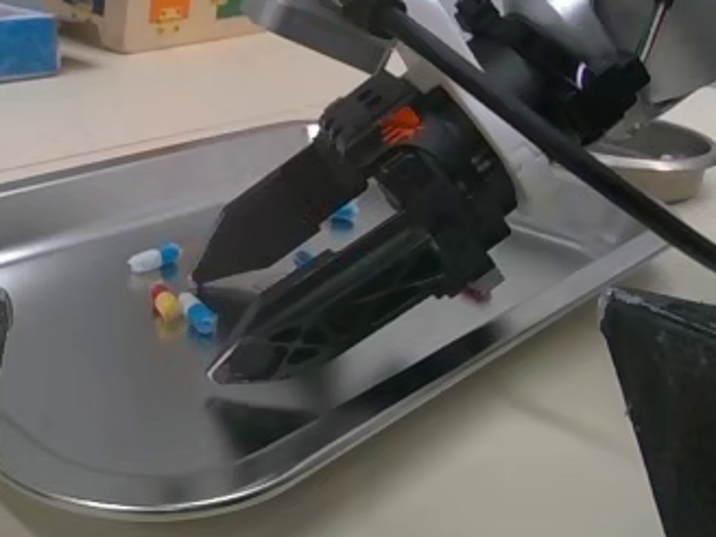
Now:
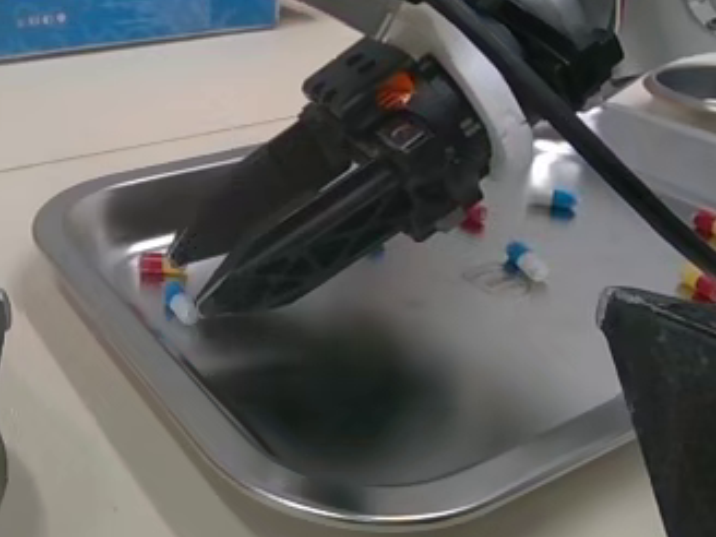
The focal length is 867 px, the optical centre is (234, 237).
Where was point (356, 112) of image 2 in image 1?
moved
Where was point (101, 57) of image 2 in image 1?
out of view
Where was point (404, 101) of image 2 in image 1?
moved
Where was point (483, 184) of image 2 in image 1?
moved
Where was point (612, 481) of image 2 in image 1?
[402, 449]
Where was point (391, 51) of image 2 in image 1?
moved
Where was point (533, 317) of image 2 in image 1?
hidden
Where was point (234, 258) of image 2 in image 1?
moved
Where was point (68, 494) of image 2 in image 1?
out of view
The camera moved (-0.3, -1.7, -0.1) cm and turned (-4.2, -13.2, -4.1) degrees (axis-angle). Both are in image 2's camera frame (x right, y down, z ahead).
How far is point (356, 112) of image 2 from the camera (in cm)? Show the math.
Match in image 1: it moved, so can't triangulate
Depth by eye ≈ 25.9 cm
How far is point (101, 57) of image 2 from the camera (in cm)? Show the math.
Match in image 1: out of view, so can't triangulate
Depth by eye ≈ 60.6 cm
